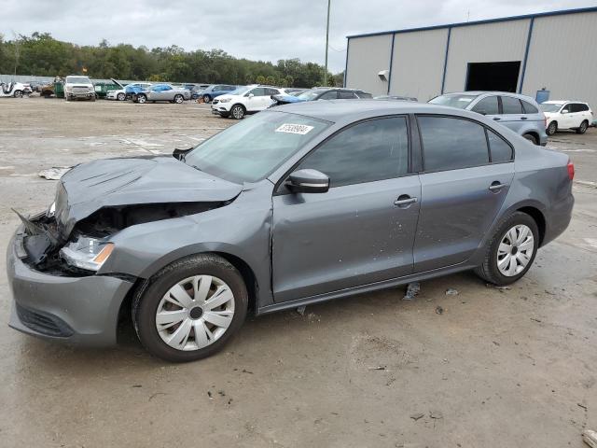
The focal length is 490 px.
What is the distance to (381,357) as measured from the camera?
3270 mm

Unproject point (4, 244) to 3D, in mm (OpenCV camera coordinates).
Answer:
(-3040, 207, 5016)

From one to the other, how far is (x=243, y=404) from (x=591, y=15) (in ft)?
96.0

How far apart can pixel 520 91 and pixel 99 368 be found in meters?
30.4

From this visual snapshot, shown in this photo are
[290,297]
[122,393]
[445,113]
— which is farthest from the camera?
[445,113]

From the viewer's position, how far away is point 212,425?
8.43 feet

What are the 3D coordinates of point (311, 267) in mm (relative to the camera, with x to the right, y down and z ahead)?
(86, 298, 3332)

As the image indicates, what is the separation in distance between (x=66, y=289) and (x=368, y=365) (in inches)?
74.6

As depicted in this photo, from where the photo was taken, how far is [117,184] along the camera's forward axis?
3256mm

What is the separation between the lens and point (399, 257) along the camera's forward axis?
372 centimetres

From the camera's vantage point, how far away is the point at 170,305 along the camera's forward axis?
9.68 ft

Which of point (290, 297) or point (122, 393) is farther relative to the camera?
point (290, 297)

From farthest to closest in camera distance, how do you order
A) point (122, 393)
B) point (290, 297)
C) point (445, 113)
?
point (445, 113), point (290, 297), point (122, 393)

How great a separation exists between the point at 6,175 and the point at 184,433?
7.62m

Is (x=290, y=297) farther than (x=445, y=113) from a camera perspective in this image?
No

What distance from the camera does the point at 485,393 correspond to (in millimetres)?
2922

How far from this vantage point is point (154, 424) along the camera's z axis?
2.56 m

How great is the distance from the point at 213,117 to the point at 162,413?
75.4ft

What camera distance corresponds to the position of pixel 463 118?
4098 millimetres

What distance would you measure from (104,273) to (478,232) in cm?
295

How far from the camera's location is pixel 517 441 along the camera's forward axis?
8.32ft

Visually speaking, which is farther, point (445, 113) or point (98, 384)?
point (445, 113)

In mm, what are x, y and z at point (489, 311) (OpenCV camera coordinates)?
(1579, 722, 4020)
